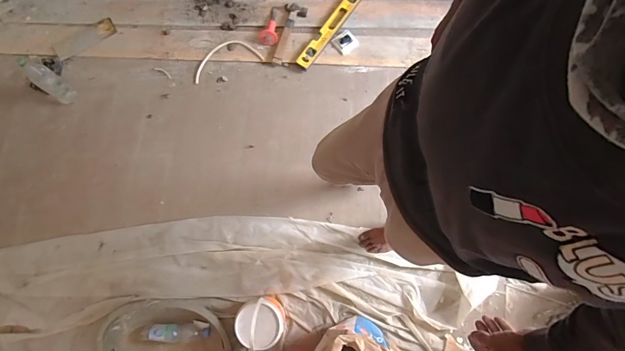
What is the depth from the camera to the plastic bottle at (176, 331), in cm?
120.2
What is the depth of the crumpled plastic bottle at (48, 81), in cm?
133.9
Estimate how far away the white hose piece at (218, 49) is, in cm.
148.0
